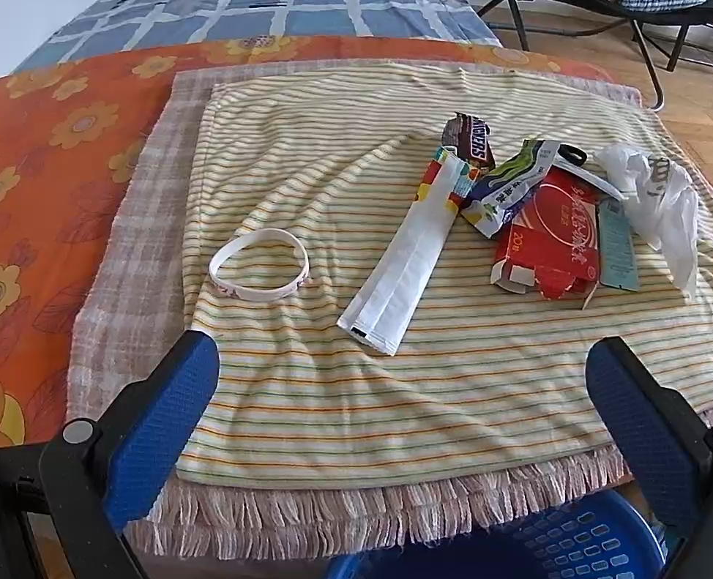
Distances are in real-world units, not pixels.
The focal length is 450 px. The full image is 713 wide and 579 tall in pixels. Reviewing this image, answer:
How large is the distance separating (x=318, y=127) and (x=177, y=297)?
0.742 ft

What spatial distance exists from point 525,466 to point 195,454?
196mm

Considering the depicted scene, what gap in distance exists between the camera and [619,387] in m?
0.090

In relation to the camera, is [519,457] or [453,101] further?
[453,101]

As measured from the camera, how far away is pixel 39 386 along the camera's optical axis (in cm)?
27.2

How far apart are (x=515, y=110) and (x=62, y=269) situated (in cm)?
50.6

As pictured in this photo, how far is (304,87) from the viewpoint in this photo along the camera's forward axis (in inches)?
18.62

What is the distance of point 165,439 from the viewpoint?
8.4 centimetres

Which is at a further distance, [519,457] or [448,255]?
[448,255]

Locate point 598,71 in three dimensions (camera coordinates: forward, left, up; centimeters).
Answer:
(63.2, -41.8, 36.5)

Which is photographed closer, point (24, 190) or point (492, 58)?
point (24, 190)

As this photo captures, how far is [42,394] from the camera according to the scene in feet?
0.881

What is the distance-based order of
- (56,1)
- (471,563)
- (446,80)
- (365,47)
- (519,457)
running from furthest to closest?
(56,1) → (365,47) → (446,80) → (471,563) → (519,457)

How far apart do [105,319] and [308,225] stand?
0.577ft

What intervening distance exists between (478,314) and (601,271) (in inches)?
4.73

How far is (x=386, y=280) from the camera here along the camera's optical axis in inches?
12.32

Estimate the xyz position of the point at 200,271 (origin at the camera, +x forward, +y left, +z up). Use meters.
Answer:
(0.322, 0.115, 0.011)

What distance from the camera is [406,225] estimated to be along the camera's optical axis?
349 mm

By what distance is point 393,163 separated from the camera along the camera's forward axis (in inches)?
15.88

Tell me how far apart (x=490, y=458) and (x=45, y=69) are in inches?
33.66

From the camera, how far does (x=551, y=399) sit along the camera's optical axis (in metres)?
0.273

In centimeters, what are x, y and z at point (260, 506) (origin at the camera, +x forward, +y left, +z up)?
(23.5, 5.6, -12.6)

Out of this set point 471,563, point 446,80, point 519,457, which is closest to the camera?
point 519,457
